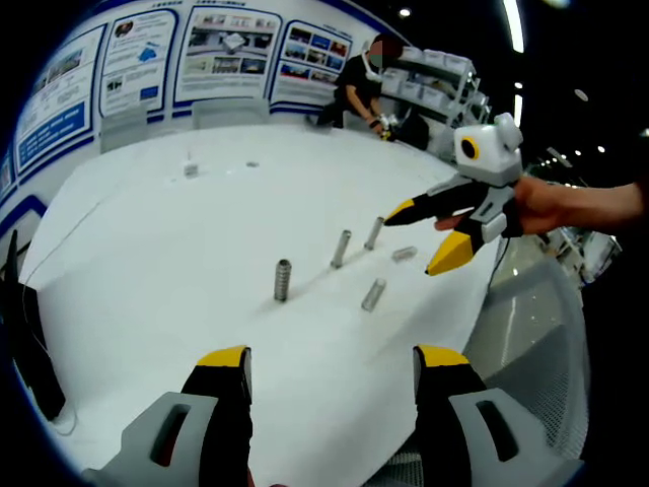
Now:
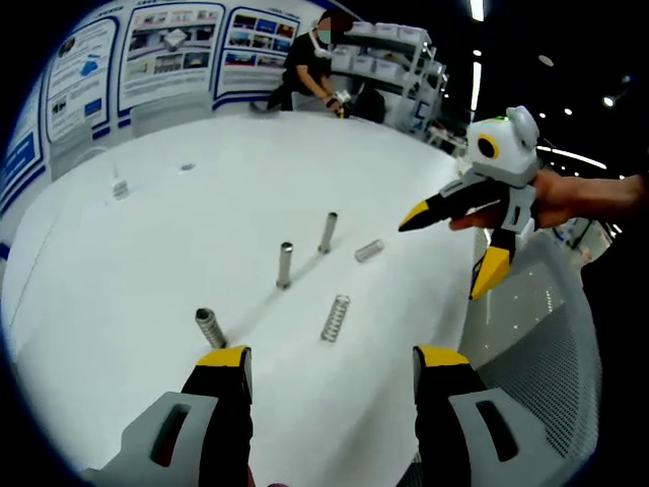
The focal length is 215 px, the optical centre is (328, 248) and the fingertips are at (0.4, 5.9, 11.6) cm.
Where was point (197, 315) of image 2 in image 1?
[279, 263]
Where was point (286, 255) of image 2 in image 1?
[345, 239]
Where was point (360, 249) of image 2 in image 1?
[397, 250]
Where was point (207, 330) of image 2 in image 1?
[282, 277]
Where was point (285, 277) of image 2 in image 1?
[339, 259]
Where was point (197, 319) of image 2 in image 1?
[278, 264]
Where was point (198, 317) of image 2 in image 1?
[280, 263]
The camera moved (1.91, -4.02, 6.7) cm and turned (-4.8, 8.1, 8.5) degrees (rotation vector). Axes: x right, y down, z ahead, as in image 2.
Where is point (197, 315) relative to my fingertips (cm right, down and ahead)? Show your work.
Same point in image 1: (279, 263)
Lens distortion: too large to triangulate
Estimated depth ≈ 12.6 cm
Right of the camera ≈ -9.2 cm
Down from the camera ≈ 4.7 cm
Offset = (right, down, depth) - fingertips = (-9.2, 4.7, 12.6) - (0.4, 5.9, 11.6) = (-9.6, -1.2, 1.0) cm
Between the fingers? no
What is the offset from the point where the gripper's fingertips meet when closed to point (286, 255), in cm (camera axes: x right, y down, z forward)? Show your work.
Same point in image 1: (345, 239)
Lens distortion: small
Without the rotation = (345, 239) rotated by (4.8, -8.1, -8.5) degrees = (312, 221)
Parallax in y = 221 - 255 = -34 px
Pixels from centre = 221 - 248 = -27 px
Depth = (focal length · move down - pixels from centre · move ahead) / parallax = (215 · (-4.02) - (-27) · 6.7) / (-34) = (-864.3 - (-180.9)) / (-34) = -683.4 / (-34) = 20.1 cm
Right of the camera = (x - centre x) · depth / focal length = (286 - 328) · 20.1 / 215 = -3.9 cm
Down from the camera = (y - centre y) · depth / focal length = (255 - 248) · 20.1 / 215 = 0.7 cm
Offset = (right, down, depth) - fingertips = (-3.9, 0.7, 20.1) - (0.4, 5.9, 11.6) = (-4.3, -5.2, 8.5) cm
Between the fingers? no
